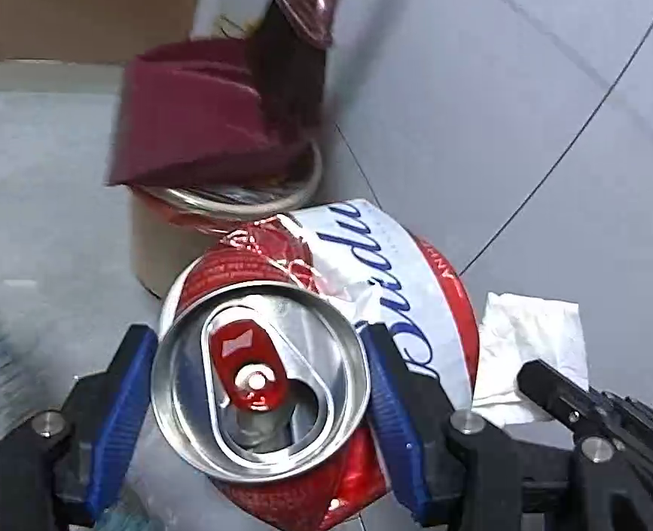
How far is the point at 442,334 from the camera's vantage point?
0.138 meters

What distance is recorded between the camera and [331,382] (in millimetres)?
108

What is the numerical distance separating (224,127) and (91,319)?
0.362 m

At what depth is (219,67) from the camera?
0.618 meters

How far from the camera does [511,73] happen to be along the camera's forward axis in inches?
14.92

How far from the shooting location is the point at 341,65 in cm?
63.3

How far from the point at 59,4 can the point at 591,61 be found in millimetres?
935

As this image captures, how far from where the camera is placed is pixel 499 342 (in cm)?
21.4

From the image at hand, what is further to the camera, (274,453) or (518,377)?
(518,377)

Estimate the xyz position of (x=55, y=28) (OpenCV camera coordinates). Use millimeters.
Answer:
(-558, -490, 751)

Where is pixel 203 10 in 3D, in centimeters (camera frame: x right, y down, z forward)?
(-24.0, -51.9, 81.7)

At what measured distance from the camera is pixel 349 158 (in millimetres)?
635

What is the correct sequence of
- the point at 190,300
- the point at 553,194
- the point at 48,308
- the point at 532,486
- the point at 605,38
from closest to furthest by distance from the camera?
1. the point at 532,486
2. the point at 190,300
3. the point at 605,38
4. the point at 553,194
5. the point at 48,308

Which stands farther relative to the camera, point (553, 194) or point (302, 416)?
point (553, 194)

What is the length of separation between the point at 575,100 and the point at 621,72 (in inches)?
1.98

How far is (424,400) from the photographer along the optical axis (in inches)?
3.70

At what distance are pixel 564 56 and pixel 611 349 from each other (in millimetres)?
237

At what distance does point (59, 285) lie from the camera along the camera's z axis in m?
0.647

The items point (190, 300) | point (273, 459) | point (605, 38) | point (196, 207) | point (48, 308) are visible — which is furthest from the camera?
point (48, 308)

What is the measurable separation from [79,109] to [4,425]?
940mm

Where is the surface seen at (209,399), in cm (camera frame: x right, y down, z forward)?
(-2.7, 3.2, 10.4)

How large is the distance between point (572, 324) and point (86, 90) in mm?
1063

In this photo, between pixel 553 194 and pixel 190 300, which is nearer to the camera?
pixel 190 300
